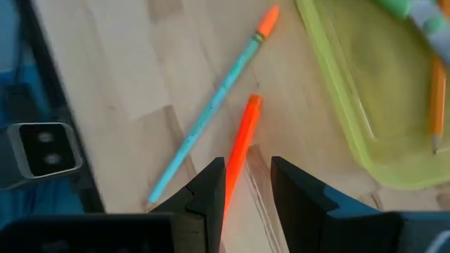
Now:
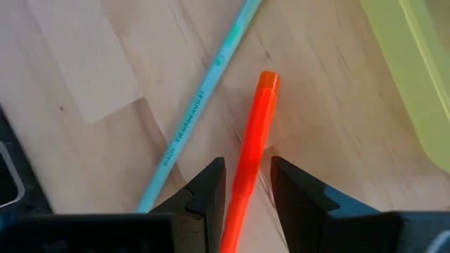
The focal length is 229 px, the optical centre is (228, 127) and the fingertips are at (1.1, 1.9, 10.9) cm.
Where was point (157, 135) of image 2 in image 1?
[178, 132]
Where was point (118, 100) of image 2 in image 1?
[153, 105]
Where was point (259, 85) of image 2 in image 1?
[249, 103]
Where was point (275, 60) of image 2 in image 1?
[262, 88]
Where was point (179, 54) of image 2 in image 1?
[198, 78]
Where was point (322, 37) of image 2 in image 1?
[293, 76]
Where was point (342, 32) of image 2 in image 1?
[306, 73]
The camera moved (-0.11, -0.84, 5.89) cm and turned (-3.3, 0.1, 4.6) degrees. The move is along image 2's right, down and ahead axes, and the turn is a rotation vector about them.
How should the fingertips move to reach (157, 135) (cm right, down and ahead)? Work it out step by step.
Same point in image 1: (178, 132)
Lens distortion: small
Without the rotation = (178, 132) rotated by (3.3, -0.1, -4.6) degrees = (178, 123)
Shift in x = 178 − 157 = 21 px
Pixels from centre = 178 − 228 = -50 px
Depth = (focal length × move right − pixels from centre × move ahead) ÷ shift = (229 × (-0.11) − (-50) × 5.89) ÷ 21 = (-25.19 − (-294.5)) ÷ 21 = 269.31 ÷ 21 = 12.8 cm
Right of the camera = (x − centre x) × depth ÷ focal length = (157 − 228) × 12.8 ÷ 229 = -4.0 cm
Down from the camera = (y − centre y) × depth ÷ focal length = (135 − 127) × 12.8 ÷ 229 = 0.4 cm
From the fingertips = (right, down, depth) − fingertips = (-4.0, 0.4, 12.8) − (1.1, 1.9, 10.9) = (-5.1, -1.5, 1.9) cm
Is that point where the fingertips would close? no
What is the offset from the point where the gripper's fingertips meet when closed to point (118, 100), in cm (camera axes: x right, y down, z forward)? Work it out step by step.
Same point in image 1: (153, 105)
Lens distortion: small
Without the rotation = (153, 105) rotated by (3.3, -0.1, -4.6) degrees = (150, 98)
Shift in x = 150 − 118 = 32 px
Pixels from centre = 150 − 228 = -78 px
Depth = (focal length × move right − pixels from centre × move ahead) ÷ shift = (229 × (-0.11) − (-78) × 5.89) ÷ 32 = (-25.19 − (-459.42)) ÷ 32 = 434.23 ÷ 32 = 13.6 cm
Right of the camera = (x − centre x) × depth ÷ focal length = (118 − 228) × 13.6 ÷ 229 = -6.5 cm
Down from the camera = (y − centre y) × depth ÷ focal length = (100 − 127) × 13.6 ÷ 229 = -1.6 cm
From the fingertips = (right, down, depth) − fingertips = (-6.5, -1.6, 13.6) − (1.1, 1.9, 10.9) = (-7.6, -3.5, 2.7) cm
Is that point where the fingertips would close? no
